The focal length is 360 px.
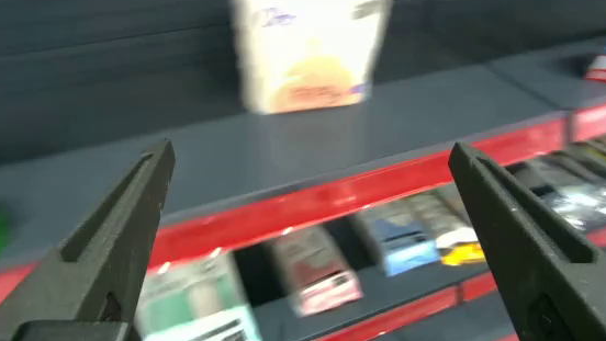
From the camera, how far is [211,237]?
348 mm

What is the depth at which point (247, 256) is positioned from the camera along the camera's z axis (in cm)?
77.6

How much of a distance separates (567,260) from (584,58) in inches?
25.34

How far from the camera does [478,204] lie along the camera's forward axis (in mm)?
115

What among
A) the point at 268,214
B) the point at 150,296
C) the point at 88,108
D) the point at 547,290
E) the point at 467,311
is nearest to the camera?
the point at 547,290

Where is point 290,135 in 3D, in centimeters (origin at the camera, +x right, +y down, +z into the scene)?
(-1.5, -4.2, 42.4)

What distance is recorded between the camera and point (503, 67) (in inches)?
21.66

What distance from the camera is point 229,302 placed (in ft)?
2.11

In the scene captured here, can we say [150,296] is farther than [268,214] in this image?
Yes

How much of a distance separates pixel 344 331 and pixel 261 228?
0.42m

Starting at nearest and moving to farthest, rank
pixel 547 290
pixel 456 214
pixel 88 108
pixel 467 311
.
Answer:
1. pixel 547 290
2. pixel 88 108
3. pixel 456 214
4. pixel 467 311

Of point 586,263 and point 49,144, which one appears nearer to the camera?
point 586,263

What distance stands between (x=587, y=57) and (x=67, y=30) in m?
0.76

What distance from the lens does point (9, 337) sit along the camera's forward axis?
0.199 ft

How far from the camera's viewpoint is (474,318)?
1.10m

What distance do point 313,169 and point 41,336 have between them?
32.5cm

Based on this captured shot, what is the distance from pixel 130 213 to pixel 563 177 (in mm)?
1027

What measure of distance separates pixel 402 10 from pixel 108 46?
1.579ft

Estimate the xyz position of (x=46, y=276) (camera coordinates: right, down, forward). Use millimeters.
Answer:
(-53, 22, 72)

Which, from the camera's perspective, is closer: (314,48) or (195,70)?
(314,48)

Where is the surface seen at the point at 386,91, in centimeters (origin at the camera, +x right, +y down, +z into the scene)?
(11.3, -10.8, 49.4)

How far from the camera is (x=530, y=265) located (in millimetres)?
89

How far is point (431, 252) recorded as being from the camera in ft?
2.53
